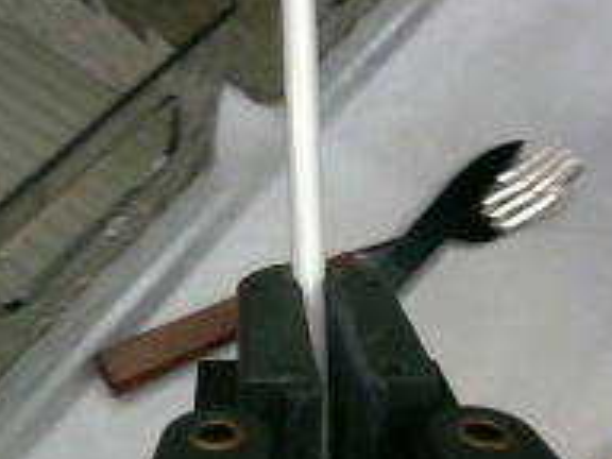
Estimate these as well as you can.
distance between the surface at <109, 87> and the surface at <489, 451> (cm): 26.3
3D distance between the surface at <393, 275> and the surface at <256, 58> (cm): 10.7
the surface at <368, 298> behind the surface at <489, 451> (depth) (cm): 2.8
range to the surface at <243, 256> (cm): 26.0
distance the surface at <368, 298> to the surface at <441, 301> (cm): 17.5
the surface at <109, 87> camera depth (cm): 29.5
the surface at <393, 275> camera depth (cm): 25.8
